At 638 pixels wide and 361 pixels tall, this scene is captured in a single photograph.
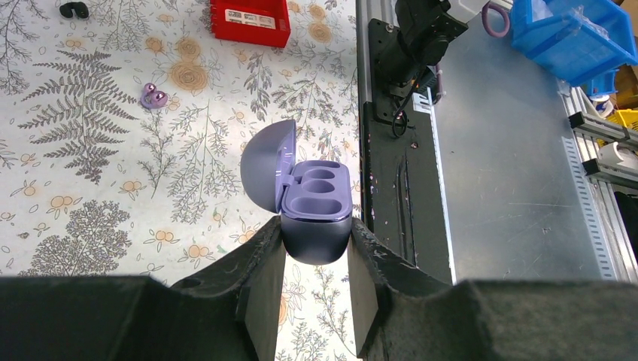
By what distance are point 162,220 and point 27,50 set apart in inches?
8.99

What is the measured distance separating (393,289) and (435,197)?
437 millimetres

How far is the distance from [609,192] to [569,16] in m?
0.363

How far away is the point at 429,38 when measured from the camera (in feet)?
1.336

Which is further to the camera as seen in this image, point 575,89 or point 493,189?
point 575,89

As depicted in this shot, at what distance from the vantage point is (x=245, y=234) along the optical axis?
35.9 cm

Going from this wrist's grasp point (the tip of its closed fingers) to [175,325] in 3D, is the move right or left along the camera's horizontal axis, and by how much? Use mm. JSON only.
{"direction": "left", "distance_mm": 18}

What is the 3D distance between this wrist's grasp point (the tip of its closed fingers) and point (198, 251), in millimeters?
229

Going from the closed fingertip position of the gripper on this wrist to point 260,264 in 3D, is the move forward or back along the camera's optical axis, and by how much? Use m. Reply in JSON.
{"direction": "back", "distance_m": 0.059}

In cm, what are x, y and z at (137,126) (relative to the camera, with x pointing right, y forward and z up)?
(-20.1, 35.2, 6.3)

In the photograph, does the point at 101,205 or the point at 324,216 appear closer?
the point at 324,216

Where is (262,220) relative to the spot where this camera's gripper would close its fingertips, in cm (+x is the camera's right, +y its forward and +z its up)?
(-6.5, 22.1, -2.3)

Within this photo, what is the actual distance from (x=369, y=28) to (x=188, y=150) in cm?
36.5

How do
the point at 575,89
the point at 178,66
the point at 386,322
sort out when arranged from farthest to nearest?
1. the point at 575,89
2. the point at 178,66
3. the point at 386,322

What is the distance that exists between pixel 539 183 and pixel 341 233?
1.994ft

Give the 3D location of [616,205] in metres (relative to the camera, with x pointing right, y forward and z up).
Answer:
(0.607, 0.656, -0.045)

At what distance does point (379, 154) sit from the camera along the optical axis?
1.522 ft

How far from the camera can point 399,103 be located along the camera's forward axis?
19.48 inches

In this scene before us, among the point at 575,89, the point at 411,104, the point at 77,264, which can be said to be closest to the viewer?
the point at 77,264

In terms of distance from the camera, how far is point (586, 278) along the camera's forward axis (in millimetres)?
548

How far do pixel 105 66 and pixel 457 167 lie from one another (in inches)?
19.61

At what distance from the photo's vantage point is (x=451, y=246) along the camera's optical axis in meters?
0.458

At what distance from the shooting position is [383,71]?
1.640 feet

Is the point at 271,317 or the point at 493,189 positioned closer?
the point at 271,317

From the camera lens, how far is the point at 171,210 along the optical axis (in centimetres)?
33.8

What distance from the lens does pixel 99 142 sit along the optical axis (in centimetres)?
33.2

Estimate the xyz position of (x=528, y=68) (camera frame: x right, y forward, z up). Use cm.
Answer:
(45.5, 70.0, 25.4)
